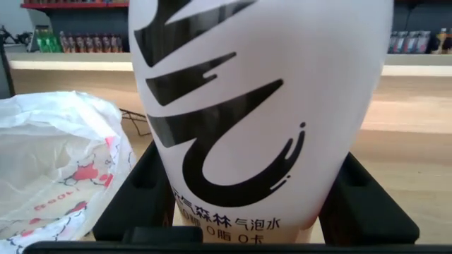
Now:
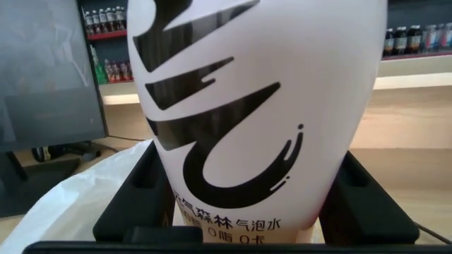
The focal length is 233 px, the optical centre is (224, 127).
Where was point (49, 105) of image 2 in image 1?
out of view
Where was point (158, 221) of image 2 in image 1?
on the gripper
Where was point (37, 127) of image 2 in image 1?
out of view
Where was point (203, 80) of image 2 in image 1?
moved
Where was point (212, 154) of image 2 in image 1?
moved
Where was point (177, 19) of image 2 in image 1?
moved
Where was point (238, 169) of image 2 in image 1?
moved
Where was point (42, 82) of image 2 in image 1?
out of view
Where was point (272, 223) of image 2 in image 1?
on the gripper
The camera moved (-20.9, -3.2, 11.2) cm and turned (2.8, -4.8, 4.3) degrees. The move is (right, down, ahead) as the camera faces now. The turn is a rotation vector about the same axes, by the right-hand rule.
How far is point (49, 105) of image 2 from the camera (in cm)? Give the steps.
In image 1: out of view, so can't triangulate
Estimated depth ~ 43.7 cm
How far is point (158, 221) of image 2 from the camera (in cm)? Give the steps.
In image 1: it moves with the camera, so can't triangulate
Estimated depth ~ 7.2 cm
